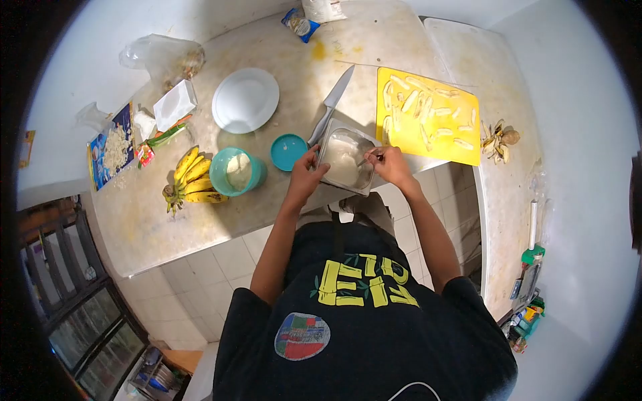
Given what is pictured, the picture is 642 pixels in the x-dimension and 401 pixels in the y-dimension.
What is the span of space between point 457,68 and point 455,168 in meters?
0.946

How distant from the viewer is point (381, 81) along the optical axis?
1.900 feet

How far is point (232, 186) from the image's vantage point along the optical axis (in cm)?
50.5

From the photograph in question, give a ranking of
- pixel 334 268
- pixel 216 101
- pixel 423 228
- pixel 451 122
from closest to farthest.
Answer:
pixel 334 268 < pixel 423 228 < pixel 216 101 < pixel 451 122

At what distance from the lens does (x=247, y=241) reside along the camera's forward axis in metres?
1.324

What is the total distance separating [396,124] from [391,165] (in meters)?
0.228

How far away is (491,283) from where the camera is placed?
77.1 cm

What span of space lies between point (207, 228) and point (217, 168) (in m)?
0.265

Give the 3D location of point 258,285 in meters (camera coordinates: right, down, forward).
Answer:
(-0.153, 0.171, 0.383)

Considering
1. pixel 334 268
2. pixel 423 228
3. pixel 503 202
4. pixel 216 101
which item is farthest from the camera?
pixel 503 202

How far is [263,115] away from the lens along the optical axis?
1.799ft

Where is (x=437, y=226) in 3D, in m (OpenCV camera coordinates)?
(0.226, 0.050, 0.397)

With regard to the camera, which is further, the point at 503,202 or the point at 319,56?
the point at 503,202

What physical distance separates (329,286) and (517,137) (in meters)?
0.984

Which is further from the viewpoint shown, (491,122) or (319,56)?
(491,122)

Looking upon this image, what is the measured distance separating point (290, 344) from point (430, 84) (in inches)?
31.93

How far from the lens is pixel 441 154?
622 millimetres

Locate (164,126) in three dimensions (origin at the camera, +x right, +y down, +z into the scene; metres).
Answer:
(-0.560, -0.257, 0.481)

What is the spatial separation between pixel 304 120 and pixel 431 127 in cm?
42.3

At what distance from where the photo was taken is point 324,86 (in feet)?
1.895

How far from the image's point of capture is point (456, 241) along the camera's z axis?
4.712ft

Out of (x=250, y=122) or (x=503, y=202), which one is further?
(x=503, y=202)

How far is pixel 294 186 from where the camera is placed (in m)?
0.428
